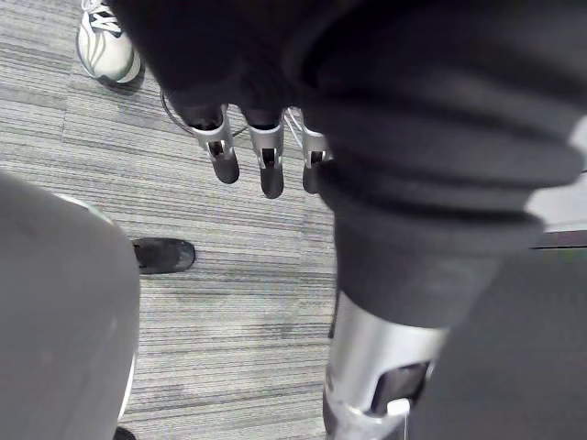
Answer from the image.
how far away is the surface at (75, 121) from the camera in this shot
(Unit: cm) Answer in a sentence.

Along the camera's viewing axis, the surface at (75, 121) is 48.7 cm out.

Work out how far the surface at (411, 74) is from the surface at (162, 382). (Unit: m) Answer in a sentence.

Measured in 3D, the distance from the surface at (411, 74) to the surface at (162, 382) is 0.651 m.

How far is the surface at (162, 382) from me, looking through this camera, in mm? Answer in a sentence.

The surface at (162, 382) lies at roughly 537 mm from the camera.

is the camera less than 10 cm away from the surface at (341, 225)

yep

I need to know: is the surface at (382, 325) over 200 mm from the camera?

nope

